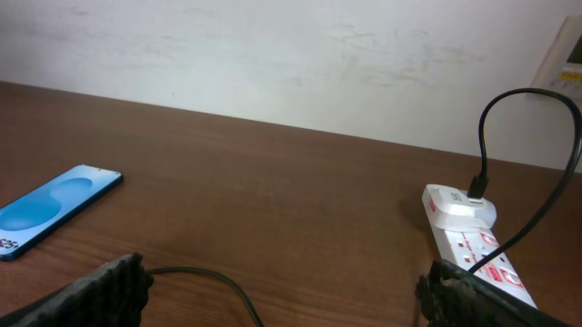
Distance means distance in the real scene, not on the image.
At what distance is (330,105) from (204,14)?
0.299 m

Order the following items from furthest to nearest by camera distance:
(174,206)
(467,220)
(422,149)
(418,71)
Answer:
(422,149)
(418,71)
(174,206)
(467,220)

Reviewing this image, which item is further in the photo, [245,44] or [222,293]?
[245,44]

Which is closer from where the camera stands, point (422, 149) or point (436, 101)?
point (436, 101)

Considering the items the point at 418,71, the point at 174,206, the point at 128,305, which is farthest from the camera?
the point at 418,71

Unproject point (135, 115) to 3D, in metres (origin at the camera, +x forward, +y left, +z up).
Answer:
(0.599, 0.313, 0.095)

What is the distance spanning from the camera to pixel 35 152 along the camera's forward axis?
446 millimetres

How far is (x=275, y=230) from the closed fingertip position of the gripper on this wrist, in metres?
0.263

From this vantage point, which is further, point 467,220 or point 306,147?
point 306,147

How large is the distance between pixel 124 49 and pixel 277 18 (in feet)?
1.087

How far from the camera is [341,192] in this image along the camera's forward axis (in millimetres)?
438

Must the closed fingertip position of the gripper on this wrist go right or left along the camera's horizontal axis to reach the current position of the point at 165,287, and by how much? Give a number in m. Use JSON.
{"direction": "left", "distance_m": 0.113}

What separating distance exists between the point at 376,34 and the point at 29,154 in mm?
595

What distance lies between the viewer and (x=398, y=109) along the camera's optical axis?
58.2 cm

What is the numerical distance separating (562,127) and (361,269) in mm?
527

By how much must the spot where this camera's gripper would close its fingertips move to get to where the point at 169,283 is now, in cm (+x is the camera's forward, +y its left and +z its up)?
(18.1, 11.1, -7.9)

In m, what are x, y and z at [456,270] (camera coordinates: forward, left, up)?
(0.081, -0.047, -0.030)

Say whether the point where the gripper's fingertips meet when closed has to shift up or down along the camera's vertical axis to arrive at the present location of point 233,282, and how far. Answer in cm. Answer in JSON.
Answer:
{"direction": "down", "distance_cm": 8.1}

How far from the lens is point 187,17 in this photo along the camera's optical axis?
0.562 metres

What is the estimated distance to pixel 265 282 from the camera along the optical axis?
0.288m

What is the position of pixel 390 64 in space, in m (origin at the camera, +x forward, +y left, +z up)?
(0.545, -0.189, 0.183)

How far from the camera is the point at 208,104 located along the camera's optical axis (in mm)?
640

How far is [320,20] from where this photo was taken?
1.737 feet

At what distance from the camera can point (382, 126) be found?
0.604 metres

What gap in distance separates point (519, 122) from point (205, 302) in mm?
627

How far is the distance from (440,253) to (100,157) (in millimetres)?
492

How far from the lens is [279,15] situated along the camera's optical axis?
53.7 centimetres
